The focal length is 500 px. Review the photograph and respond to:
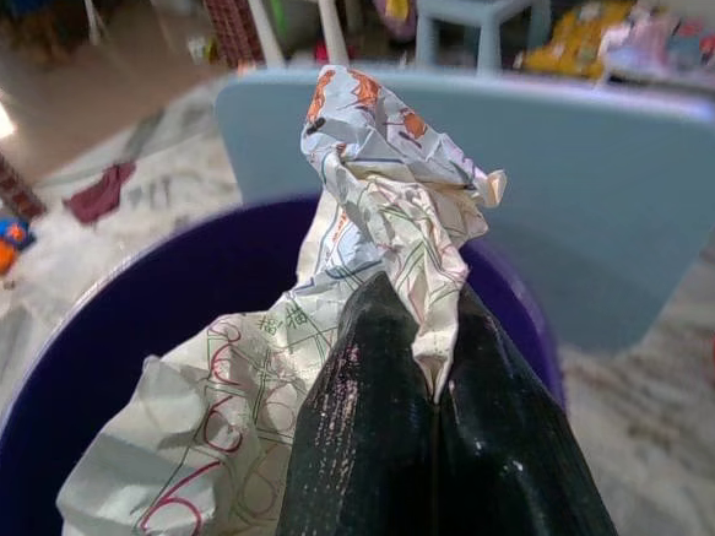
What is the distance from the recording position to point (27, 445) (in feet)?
0.884

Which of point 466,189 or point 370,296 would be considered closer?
point 370,296

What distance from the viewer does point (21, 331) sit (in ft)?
3.718

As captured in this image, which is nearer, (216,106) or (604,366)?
(216,106)

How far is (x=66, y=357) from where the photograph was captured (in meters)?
0.298

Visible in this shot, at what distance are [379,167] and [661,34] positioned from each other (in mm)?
1284

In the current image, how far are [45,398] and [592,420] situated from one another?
2.473 feet

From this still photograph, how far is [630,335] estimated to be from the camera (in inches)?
13.29

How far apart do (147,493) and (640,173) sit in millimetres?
291

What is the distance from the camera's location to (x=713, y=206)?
26.6 centimetres

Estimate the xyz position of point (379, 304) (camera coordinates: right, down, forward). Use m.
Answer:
(0.003, 0.005, 0.068)

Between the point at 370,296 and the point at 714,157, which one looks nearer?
the point at 370,296

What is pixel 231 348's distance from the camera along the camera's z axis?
0.344 feet

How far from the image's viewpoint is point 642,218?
290 mm

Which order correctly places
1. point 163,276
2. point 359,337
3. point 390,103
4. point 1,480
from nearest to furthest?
point 359,337
point 390,103
point 1,480
point 163,276

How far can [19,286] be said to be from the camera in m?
1.240

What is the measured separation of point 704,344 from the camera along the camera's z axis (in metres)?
0.826

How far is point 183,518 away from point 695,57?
4.375 ft

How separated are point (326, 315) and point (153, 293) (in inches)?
10.48

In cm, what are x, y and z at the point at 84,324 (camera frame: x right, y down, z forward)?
(-16.8, 3.5, 30.5)

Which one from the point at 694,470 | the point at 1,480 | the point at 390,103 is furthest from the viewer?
the point at 694,470

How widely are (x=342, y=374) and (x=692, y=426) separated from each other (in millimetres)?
882

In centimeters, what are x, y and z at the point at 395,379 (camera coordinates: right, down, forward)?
(0.5, 1.4, 6.0)
